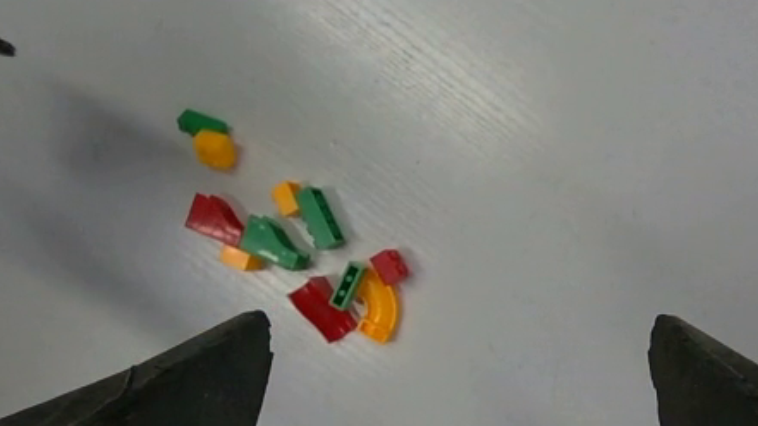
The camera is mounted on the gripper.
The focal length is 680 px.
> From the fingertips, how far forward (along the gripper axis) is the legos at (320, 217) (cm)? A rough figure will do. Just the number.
15
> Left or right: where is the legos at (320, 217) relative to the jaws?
left
